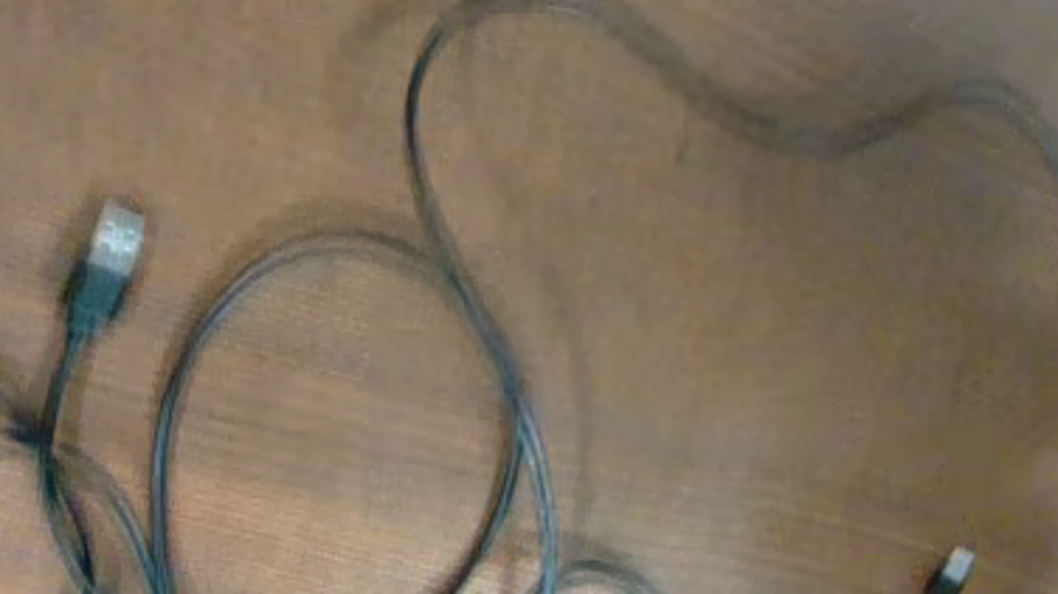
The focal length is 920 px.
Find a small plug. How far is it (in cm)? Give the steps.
Position in the image: (99, 280)
Edge pixels: (76, 332), (133, 213)
Size in pixels = √((133 − 76)² + (332 − 213)²) = 132 px
True size ≈ 3.6 cm
Depth = focal length × true size / size in pixels = 920 × 3.6 / 132 = 25.1 cm
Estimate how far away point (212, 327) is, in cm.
26.1
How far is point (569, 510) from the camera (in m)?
0.30
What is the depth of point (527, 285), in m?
0.29
